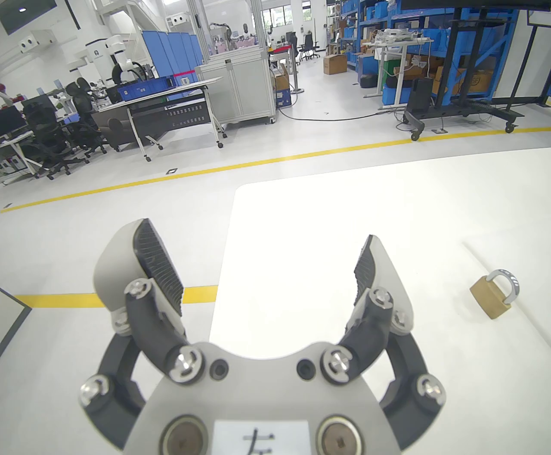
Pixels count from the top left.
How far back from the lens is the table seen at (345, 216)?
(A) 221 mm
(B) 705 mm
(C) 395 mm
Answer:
(C) 395 mm
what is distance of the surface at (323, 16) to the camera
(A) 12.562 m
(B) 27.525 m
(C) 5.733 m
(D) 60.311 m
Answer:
(C) 5.733 m
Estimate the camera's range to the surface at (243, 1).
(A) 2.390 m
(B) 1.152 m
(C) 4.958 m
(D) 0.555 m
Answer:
(A) 2.390 m
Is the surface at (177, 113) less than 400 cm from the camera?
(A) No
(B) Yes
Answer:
(B) Yes
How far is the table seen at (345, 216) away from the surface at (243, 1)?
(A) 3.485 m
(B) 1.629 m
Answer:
(A) 3.485 m
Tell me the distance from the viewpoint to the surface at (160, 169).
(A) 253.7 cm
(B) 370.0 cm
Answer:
(A) 253.7 cm
